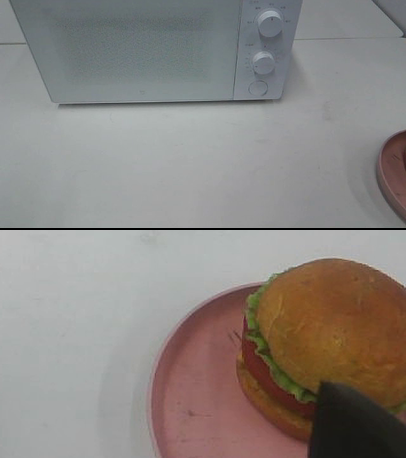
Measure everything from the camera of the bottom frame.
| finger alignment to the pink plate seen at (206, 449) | 0.042 m to the right, 0.167 m down. |
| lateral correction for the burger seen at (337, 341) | 0.110 m to the right. |
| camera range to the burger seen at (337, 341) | 0.323 m. |
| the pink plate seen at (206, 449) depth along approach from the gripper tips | 0.209 m. |
